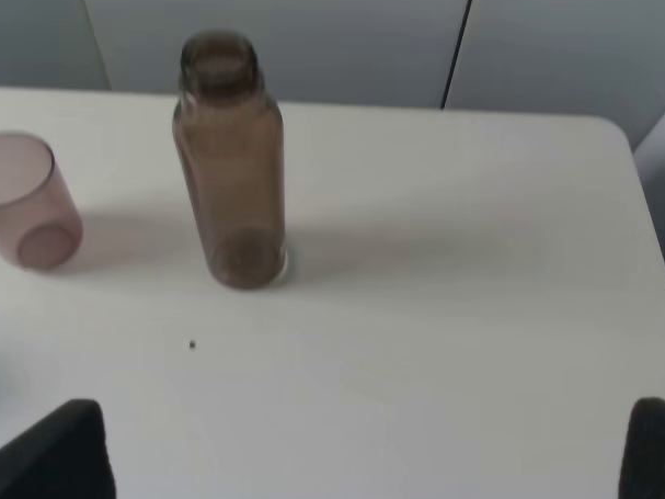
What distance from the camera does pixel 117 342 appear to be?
18.22 inches

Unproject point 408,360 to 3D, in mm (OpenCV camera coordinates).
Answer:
(53, 78, 465)

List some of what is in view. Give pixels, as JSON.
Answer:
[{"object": "bottle", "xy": [230, 165]}]

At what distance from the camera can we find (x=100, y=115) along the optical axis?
0.570m

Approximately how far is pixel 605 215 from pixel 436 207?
137 mm

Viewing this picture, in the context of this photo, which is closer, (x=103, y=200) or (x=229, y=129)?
(x=229, y=129)

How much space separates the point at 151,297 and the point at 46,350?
7.7cm

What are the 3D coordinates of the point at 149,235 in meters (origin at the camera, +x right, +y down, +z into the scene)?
(-0.141, -0.011, 0.510)

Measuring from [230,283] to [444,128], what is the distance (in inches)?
9.31

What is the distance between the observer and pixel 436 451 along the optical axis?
432 mm

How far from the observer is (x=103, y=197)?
52.7 centimetres

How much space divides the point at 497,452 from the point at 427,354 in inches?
3.09

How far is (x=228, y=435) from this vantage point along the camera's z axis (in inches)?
16.97

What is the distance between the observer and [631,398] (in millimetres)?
459

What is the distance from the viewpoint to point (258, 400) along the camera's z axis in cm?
44.5

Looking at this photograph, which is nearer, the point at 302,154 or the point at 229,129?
the point at 229,129

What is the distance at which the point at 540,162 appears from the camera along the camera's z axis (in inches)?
22.21
